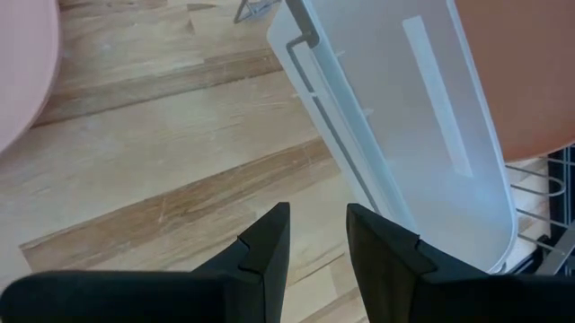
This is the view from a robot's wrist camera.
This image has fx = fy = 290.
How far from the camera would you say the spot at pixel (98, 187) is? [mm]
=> 208 millimeters
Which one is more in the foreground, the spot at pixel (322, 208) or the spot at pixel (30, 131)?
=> the spot at pixel (30, 131)
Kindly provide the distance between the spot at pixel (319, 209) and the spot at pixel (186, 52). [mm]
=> 187 millimeters
